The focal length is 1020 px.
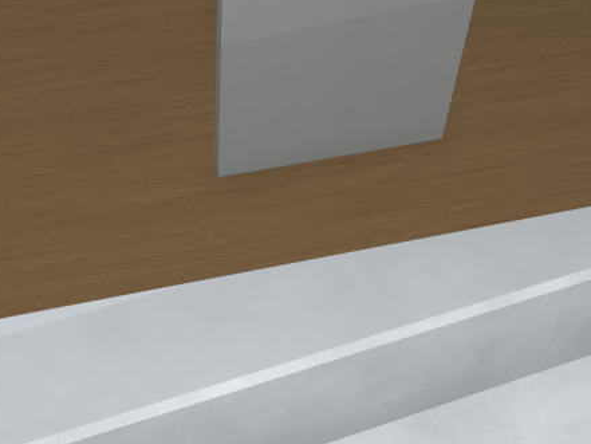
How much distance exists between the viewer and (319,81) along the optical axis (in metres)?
1.847

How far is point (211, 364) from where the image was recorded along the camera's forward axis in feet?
1.731

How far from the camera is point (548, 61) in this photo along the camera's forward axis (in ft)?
7.426

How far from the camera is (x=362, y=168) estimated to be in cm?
199.7

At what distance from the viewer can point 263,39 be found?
5.694ft

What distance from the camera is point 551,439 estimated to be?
0.510m

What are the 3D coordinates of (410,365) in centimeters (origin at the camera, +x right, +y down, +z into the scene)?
(5.3, 6.6, 47.6)

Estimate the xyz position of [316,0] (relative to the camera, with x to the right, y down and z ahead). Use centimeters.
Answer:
(3.6, -37.0, 171.1)

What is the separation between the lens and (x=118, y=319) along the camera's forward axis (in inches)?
21.34

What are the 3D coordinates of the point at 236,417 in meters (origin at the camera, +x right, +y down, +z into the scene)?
(-0.026, 0.085, 0.446)

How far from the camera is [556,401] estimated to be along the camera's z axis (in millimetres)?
525

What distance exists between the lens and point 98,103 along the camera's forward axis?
2073 mm
